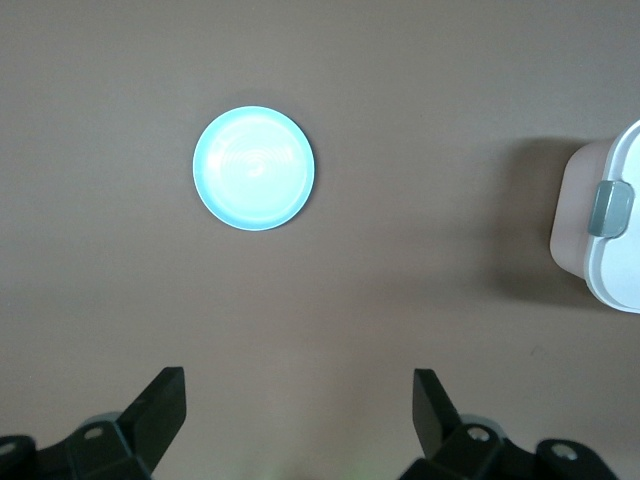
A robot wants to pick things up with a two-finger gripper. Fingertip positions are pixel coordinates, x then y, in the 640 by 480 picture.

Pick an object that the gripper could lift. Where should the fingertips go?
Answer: [[256, 162], [264, 102]]

